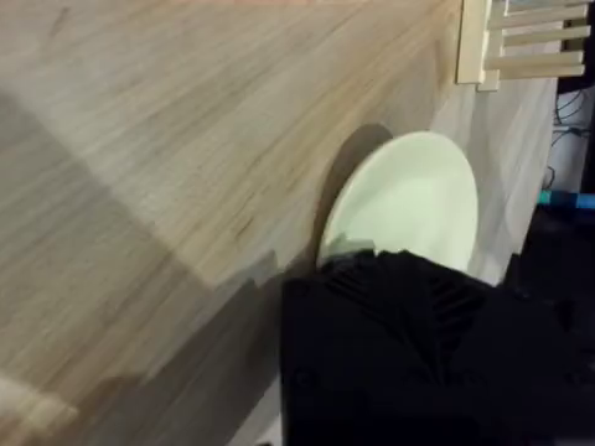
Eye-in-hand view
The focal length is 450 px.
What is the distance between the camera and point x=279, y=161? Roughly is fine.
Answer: Around 16 cm
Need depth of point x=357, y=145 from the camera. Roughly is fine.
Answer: Around 20 cm
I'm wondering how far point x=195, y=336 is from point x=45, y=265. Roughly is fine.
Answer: Around 5 cm
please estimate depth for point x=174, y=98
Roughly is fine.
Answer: Around 12 cm
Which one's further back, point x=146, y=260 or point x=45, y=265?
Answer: Point x=146, y=260
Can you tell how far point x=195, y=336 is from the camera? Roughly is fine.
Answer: Around 14 cm
